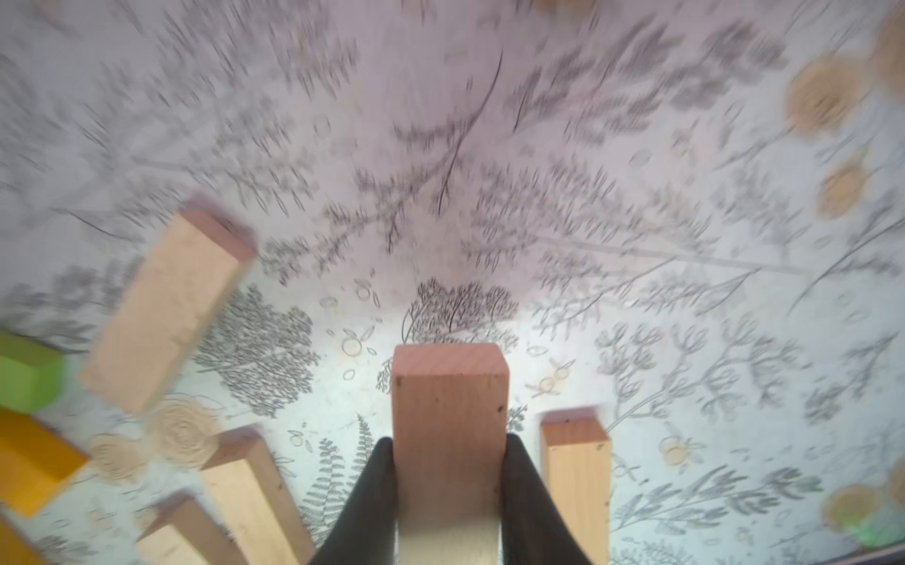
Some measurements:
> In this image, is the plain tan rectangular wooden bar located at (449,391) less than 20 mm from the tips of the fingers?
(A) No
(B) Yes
(A)
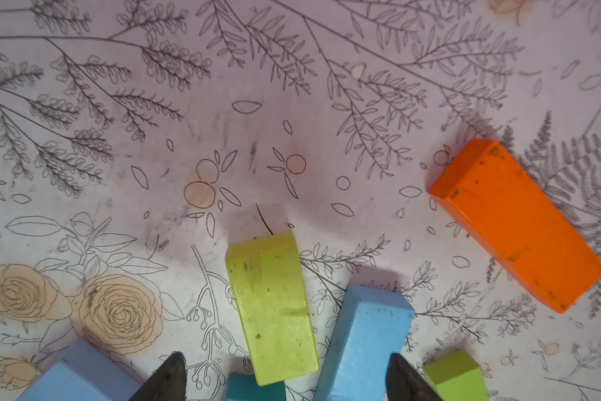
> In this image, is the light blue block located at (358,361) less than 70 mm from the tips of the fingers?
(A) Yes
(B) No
(A)
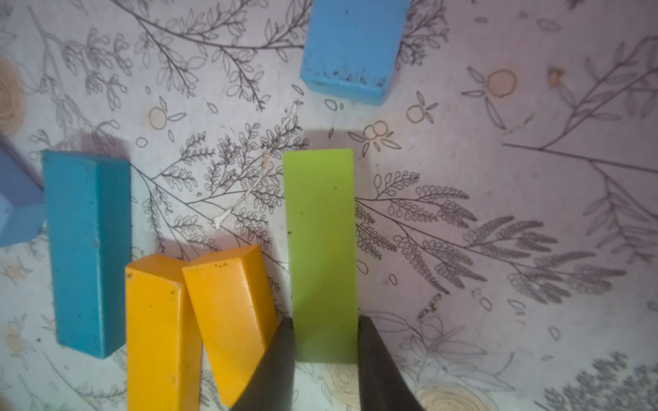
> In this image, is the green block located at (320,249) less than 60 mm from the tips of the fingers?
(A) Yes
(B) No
(A)
